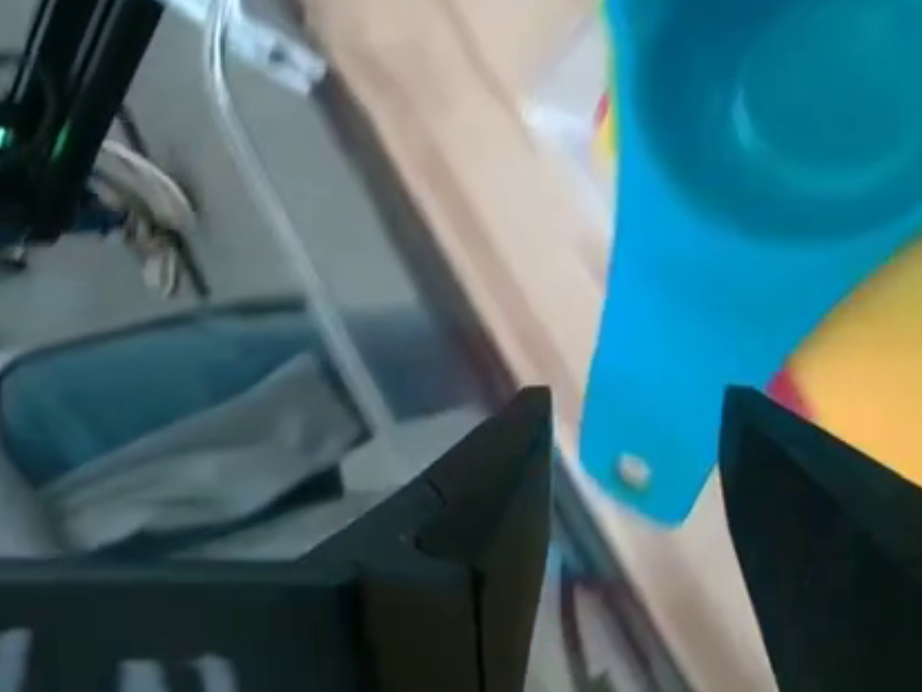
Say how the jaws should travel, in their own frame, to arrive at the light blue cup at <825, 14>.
right by 37 millimetres, up by 57 millimetres, forward by 48 millimetres
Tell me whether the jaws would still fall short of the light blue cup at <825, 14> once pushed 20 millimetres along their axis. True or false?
true
